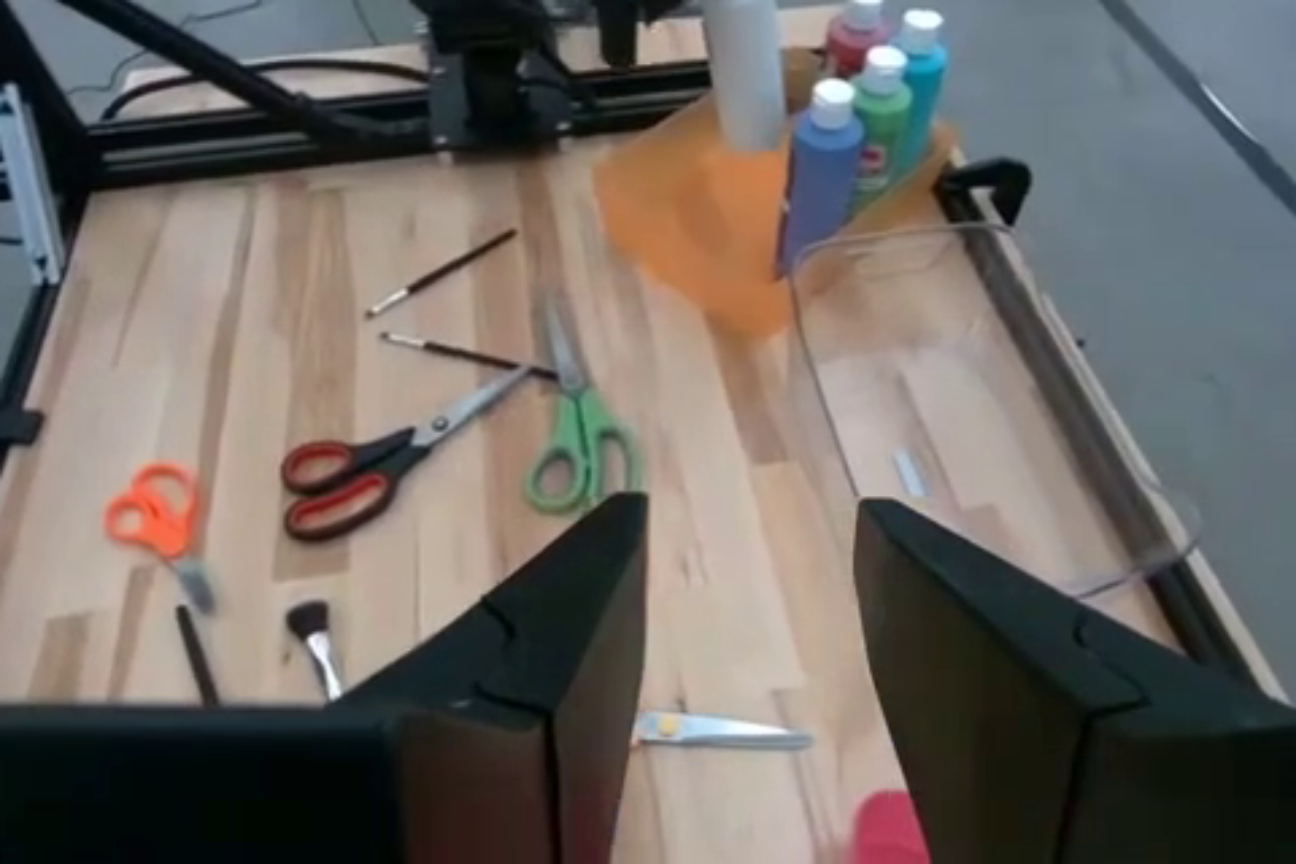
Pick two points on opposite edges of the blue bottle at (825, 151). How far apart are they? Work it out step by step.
Physical size ≈ 11.3 cm
Endpoints: (813, 240), (836, 80)
Apparent size = sqrt((836 - 813)^2 + (240 - 80)^2) = 162 px
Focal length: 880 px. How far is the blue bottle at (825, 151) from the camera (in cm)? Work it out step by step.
Distance from the camera = focal length * physical size / apparent size = 880 * 11.3 / 162 = 61.4 cm
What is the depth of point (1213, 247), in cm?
198.6
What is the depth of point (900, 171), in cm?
68.8
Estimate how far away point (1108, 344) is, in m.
1.80
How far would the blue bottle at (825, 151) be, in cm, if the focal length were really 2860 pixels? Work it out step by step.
Distance from the camera = focal length * physical size / apparent size = 2860 * 11.3 / 162 = 199.5 cm
